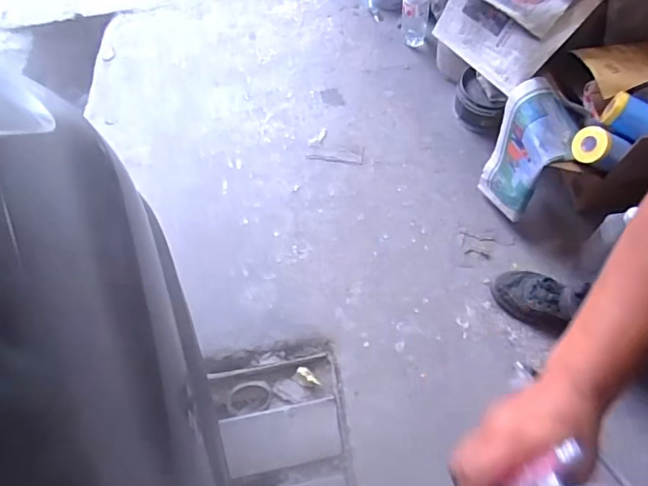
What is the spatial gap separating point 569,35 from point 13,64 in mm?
1503

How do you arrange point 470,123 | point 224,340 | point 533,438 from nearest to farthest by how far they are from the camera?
point 533,438 < point 224,340 < point 470,123

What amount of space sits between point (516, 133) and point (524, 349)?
16.81 inches

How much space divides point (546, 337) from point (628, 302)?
68.6 cm

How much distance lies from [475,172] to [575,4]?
41.0cm

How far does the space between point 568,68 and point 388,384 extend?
76.4cm

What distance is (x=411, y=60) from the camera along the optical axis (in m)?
1.33

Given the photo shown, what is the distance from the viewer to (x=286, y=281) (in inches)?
43.37

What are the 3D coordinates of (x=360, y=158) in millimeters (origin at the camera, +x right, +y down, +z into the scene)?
(90, -207, 1210)

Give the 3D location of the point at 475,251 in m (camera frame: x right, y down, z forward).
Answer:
(0.332, 0.017, 1.078)

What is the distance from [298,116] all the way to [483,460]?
3.447ft

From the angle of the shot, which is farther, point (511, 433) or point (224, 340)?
point (224, 340)

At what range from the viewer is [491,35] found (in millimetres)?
976

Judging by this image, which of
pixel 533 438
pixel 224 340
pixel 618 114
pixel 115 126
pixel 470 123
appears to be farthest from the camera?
pixel 115 126

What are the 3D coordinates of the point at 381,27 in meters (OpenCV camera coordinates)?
(0.165, -0.619, 1.380)

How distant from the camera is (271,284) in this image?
109.9 cm

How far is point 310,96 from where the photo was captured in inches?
51.53

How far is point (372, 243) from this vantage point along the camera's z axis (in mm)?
1113

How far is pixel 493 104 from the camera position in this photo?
114.1cm

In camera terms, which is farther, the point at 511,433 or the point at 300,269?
the point at 300,269

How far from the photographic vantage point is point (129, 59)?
1.39 m

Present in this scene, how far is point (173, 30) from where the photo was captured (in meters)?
1.43
